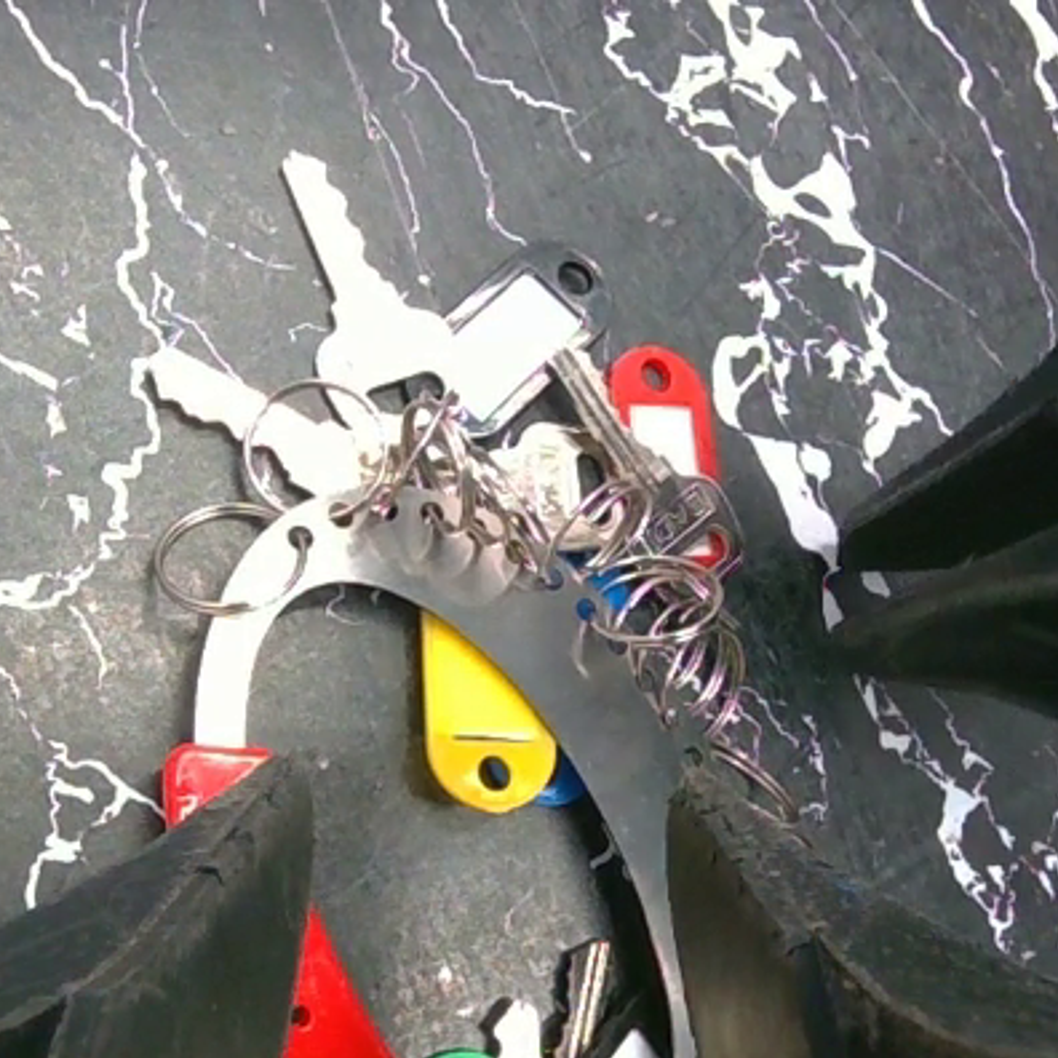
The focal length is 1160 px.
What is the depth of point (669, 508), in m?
0.219
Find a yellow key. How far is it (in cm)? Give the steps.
Location: (487, 736)
Endpoints: (422, 675), (534, 798)
Size in the image = √((534 - 422)² + (798 - 675)²) = 166 px
Actual size ≈ 2.7 cm
Depth = focal length × actual size / size in the image = 1160 × 2.7 / 166 = 18.9 cm
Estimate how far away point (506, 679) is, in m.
0.192
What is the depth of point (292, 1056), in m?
0.158
